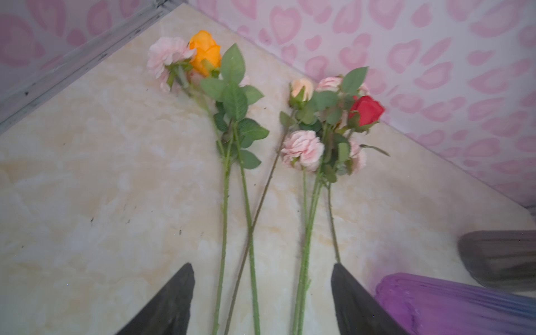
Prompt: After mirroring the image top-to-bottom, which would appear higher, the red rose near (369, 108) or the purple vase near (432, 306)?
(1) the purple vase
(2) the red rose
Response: 1

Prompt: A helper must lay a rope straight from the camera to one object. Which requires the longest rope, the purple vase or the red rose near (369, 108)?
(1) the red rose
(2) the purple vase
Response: 1

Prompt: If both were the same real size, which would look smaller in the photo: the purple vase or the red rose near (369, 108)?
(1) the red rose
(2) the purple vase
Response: 1

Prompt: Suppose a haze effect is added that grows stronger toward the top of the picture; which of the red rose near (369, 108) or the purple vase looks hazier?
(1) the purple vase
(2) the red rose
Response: 2

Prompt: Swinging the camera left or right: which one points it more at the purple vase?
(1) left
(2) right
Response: 2

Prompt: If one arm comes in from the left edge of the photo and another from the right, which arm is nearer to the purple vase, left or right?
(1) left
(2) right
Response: 2

